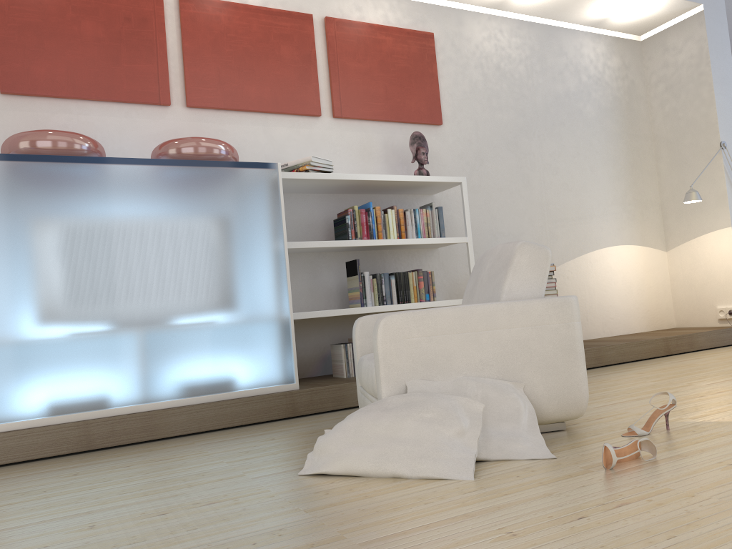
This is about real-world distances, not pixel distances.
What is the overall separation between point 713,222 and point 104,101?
5420mm

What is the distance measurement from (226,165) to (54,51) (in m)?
1.38

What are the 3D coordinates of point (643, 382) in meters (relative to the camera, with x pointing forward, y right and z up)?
(3.95, 1.73, -0.68)

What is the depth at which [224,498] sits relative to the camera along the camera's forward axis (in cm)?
214

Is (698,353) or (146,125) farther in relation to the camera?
(698,353)

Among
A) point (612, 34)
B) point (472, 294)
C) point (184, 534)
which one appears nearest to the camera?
point (184, 534)

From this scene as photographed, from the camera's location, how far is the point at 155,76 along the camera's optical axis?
4261 millimetres

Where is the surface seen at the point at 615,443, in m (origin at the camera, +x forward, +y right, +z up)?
(2.42, 0.96, -0.65)

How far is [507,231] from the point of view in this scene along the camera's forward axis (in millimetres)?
5578

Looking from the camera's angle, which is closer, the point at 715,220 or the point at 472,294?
the point at 472,294

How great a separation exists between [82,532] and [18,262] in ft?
5.88

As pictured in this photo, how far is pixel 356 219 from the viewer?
4460 millimetres

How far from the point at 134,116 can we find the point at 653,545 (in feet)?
12.8

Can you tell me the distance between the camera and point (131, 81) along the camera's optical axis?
13.7 ft

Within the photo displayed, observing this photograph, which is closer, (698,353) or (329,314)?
(329,314)

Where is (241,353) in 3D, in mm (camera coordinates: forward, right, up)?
(3692, -727, -460)

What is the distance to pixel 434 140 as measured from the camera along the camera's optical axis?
5317 mm

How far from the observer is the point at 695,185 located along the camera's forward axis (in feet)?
20.4

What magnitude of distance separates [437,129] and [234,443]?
10.7 ft

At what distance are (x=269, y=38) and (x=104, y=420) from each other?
2924 mm

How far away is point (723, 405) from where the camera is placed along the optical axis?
2981 mm

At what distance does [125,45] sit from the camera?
4.19m

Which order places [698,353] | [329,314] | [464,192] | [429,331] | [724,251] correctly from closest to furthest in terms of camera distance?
[429,331] → [329,314] → [464,192] → [698,353] → [724,251]
